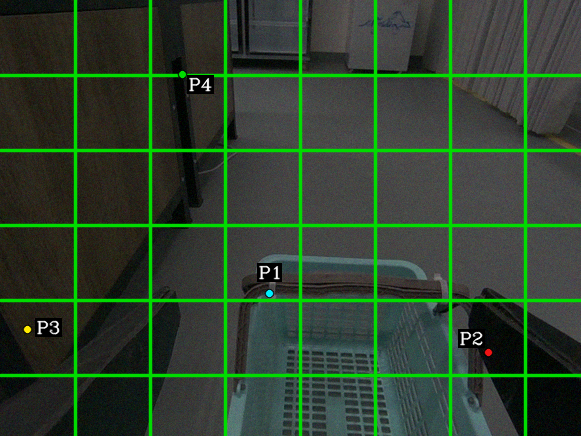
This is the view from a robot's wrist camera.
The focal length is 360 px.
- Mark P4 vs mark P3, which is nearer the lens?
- Mark P3 is nearer.
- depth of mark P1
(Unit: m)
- I'd estimate 0.398 meters.
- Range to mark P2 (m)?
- Roughly 0.091 meters from the viewpoint.
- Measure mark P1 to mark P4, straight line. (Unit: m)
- Around 0.815 meters.
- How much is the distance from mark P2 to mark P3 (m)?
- That's roughly 0.519 meters.
